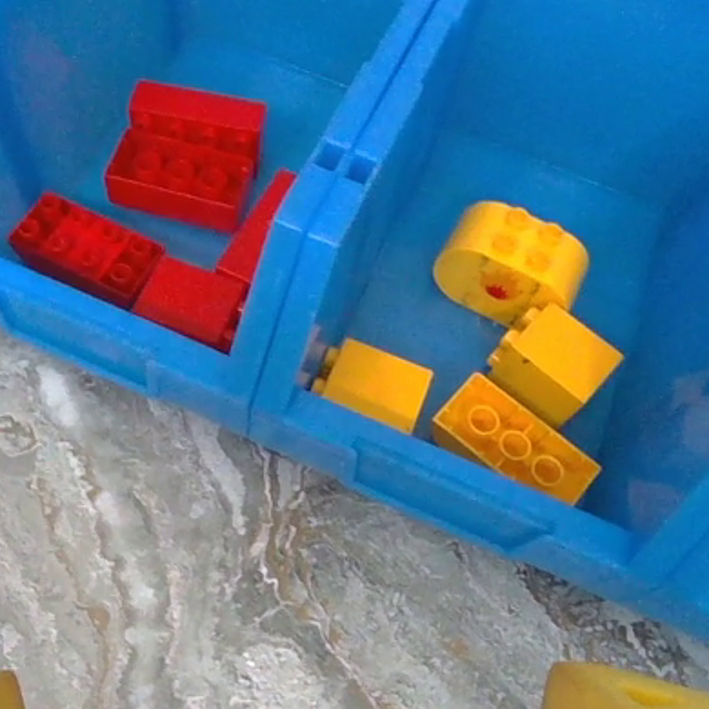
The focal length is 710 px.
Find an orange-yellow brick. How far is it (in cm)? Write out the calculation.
Pixel: (482, 424)
Endpoints: (450, 402), (577, 498)
Size in pixels = sqrt((577 - 450)^2 + (498 - 402)^2) = 159 px
Actual size: about 6.3 cm
Depth = focal length * actual size / size in pixels = 710 * 6.3 / 159 = 28.1 cm
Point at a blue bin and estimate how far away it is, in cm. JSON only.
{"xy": [9, 86], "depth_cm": 27.8}
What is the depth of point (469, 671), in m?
0.28
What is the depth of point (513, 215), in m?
0.31
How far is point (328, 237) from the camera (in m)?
0.21
